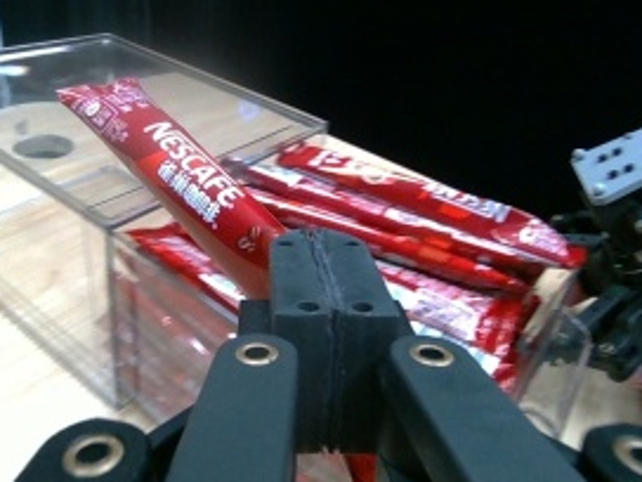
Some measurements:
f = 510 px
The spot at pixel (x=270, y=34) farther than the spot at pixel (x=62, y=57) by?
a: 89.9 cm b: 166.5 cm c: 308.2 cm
a
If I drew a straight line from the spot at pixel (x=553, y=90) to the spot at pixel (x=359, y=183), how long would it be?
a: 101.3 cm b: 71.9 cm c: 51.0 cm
b
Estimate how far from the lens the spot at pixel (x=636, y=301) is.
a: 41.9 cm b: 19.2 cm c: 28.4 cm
c
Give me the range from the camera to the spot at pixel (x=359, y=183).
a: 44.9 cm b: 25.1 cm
b
